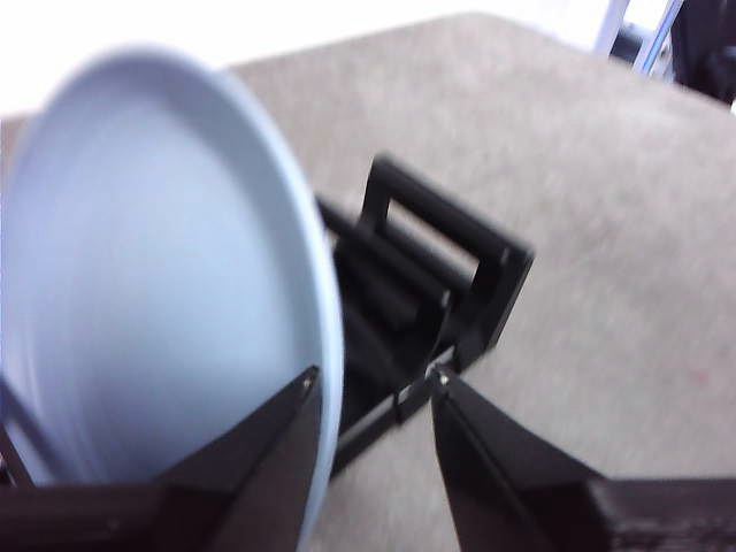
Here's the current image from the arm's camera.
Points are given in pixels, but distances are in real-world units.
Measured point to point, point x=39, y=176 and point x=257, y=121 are 0.110 metres apart.
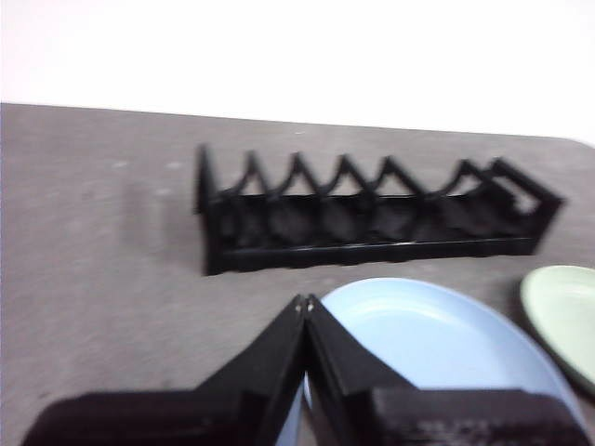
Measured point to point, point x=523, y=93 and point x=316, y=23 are 0.504 metres apart.
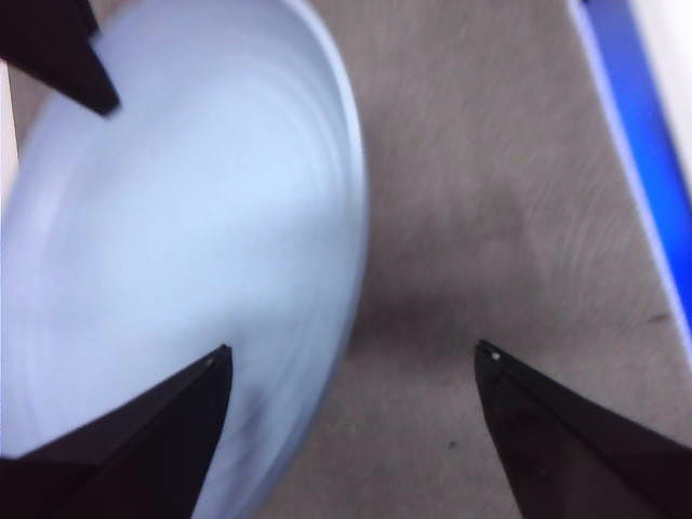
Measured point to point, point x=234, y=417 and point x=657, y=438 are 0.108 metres apart.
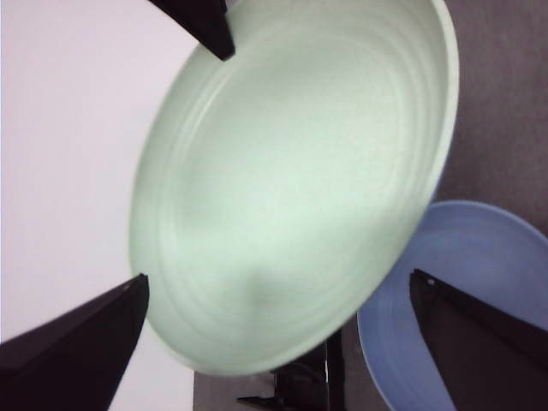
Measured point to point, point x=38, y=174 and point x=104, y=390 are 0.699 metres apart.
